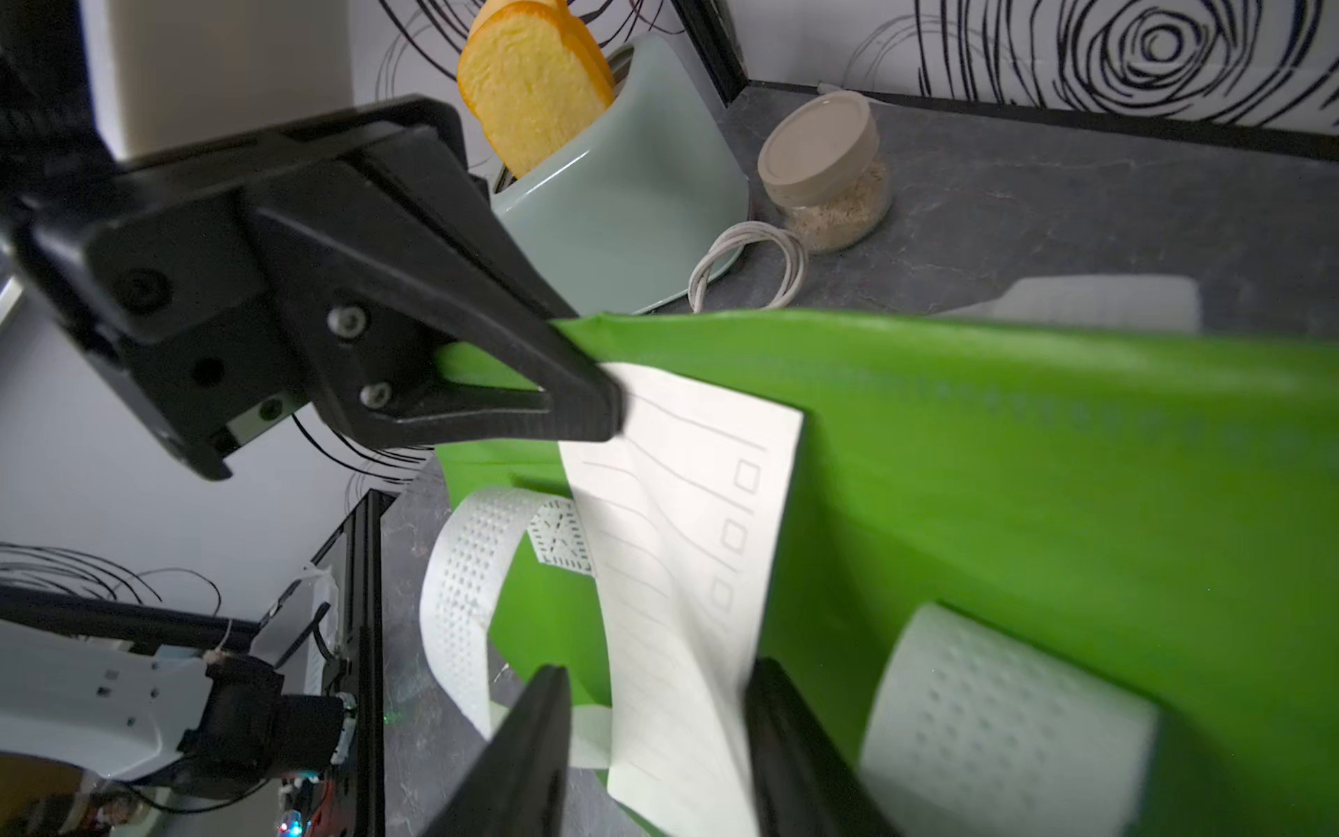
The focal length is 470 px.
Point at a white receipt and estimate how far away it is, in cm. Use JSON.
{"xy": [681, 489], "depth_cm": 9.1}
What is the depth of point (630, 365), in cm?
9.6
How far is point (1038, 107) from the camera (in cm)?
33.8
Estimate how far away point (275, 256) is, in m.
0.094
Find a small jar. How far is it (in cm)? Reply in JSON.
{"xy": [820, 164], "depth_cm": 31.1}
